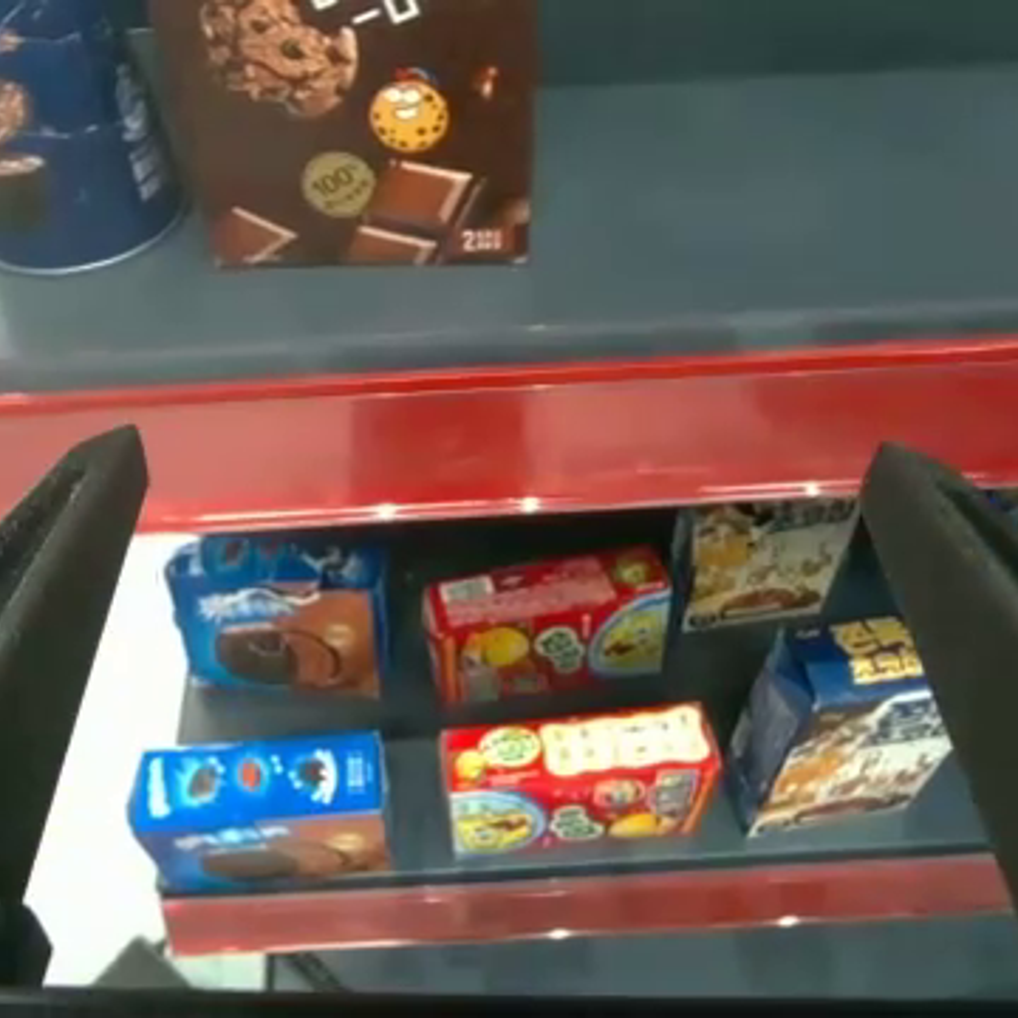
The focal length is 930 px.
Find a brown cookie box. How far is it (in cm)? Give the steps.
Pixel: (346, 128)
Opposite edges: (171, 134), (533, 134)
Size in the image = 533 - 171 = 362 px
Actual size ≈ 9.1 cm
Depth = focal length × actual size / size in the image = 930 × 9.1 / 362 = 23.4 cm
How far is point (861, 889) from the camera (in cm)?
53.0
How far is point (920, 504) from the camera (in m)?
0.11
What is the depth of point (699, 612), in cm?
59.4
